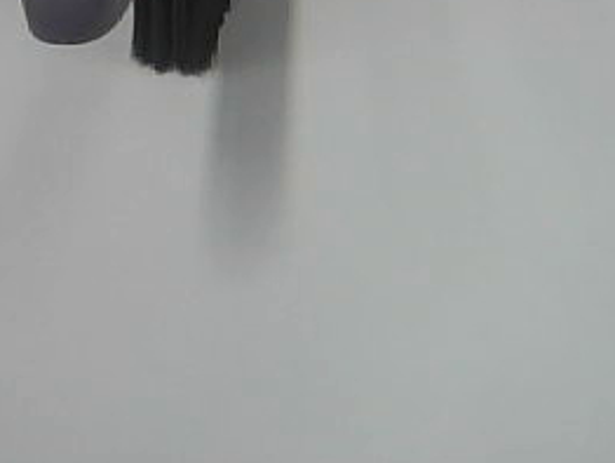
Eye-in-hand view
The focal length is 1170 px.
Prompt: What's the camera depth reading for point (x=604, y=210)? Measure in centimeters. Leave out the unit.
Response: 46.8

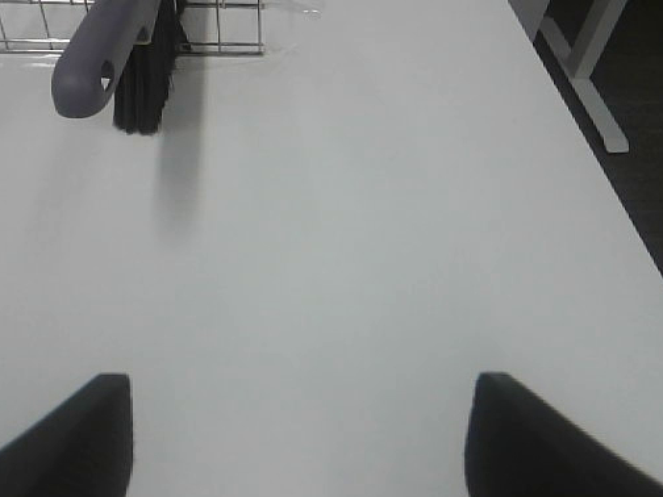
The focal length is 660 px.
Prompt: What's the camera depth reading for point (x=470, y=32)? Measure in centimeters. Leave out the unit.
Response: 64.4

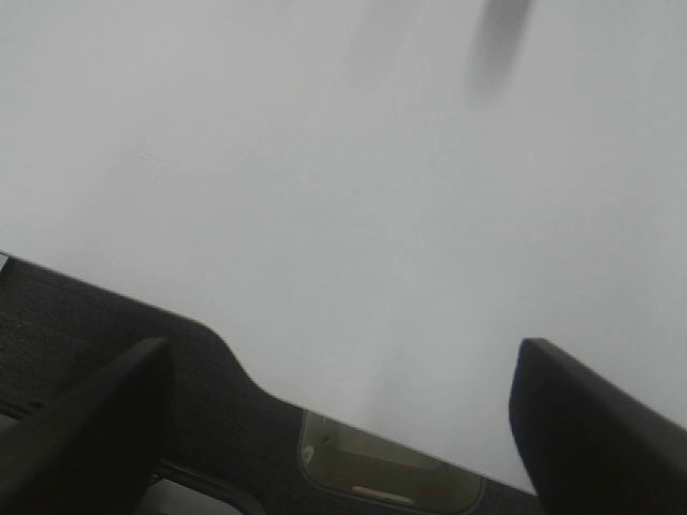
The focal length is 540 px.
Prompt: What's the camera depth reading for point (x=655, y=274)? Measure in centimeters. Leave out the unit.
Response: 33.3

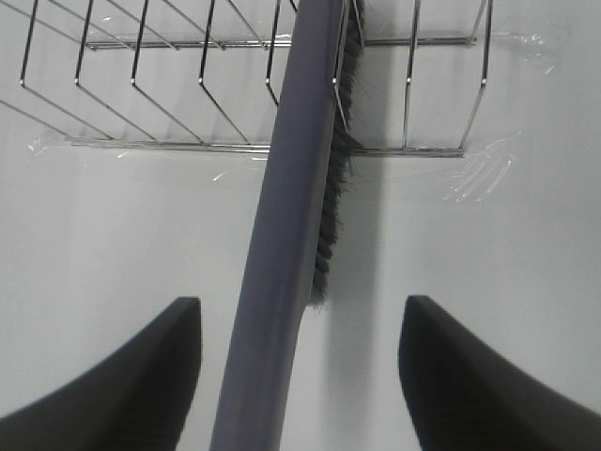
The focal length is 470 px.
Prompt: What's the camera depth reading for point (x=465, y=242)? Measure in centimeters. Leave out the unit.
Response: 31.3

